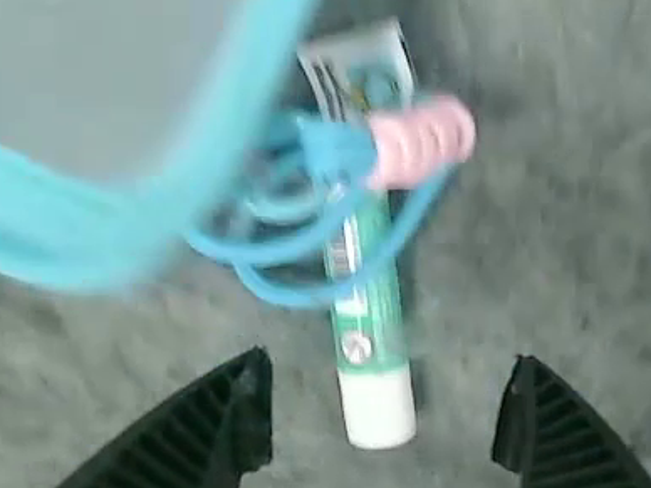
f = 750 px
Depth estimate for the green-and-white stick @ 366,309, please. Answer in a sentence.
The camera is separated from the green-and-white stick @ 366,309 by 0.204m.

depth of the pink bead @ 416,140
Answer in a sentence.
The depth of the pink bead @ 416,140 is 0.184m.

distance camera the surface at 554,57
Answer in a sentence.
The surface at 554,57 sits 0.211m from the camera.

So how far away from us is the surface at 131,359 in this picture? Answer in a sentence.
The z-distance from the camera to the surface at 131,359 is 0.217m.

